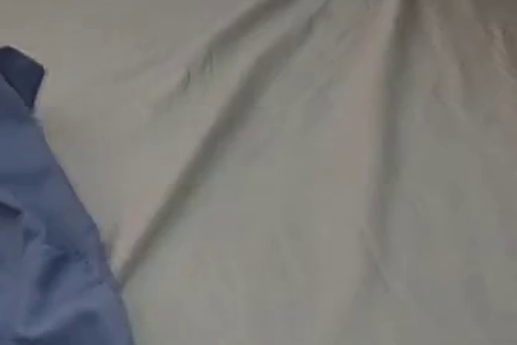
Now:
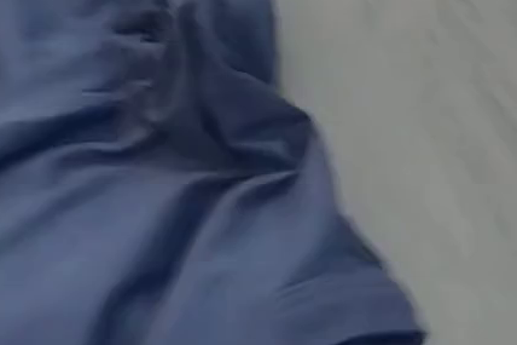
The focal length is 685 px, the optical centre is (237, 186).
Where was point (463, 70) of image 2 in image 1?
out of view
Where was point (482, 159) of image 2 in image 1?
out of view
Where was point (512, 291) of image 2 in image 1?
out of view
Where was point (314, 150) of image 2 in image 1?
out of view
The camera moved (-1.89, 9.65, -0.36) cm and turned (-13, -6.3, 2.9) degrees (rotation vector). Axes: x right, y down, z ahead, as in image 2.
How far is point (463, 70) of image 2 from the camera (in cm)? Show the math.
In image 1: out of view, so can't triangulate
Depth by eye ≈ 27.4 cm
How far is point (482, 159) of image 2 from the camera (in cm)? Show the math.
In image 1: out of view, so can't triangulate
Depth by eye ≈ 23.9 cm
